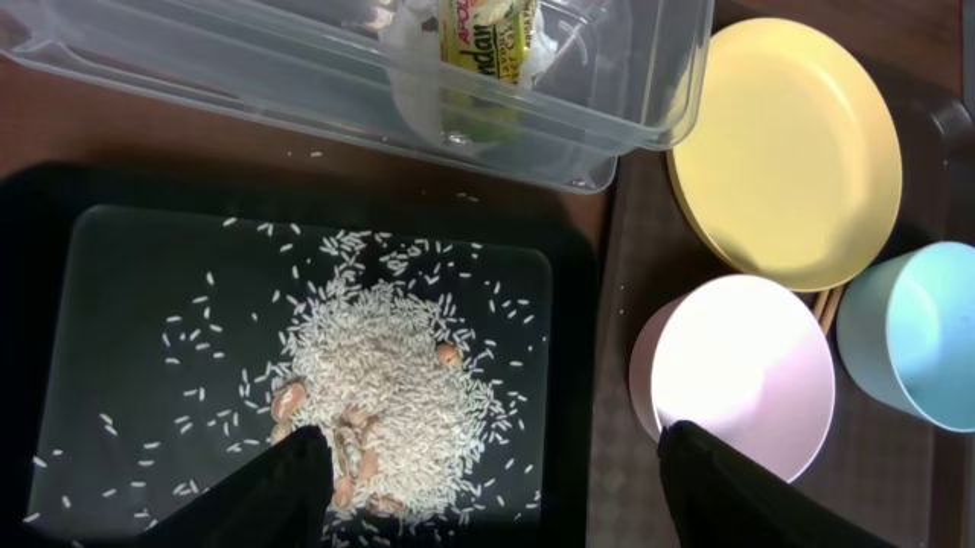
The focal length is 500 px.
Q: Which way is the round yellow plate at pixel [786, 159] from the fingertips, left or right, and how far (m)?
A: right 0.209 m
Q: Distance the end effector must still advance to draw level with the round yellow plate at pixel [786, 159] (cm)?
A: 27.7 cm
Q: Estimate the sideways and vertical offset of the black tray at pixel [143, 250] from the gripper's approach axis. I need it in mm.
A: left 172 mm and down 24 mm
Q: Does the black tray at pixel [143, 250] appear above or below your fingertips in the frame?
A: above
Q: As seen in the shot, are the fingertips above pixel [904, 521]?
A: yes
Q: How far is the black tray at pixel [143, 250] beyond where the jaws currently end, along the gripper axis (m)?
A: 0.153 m
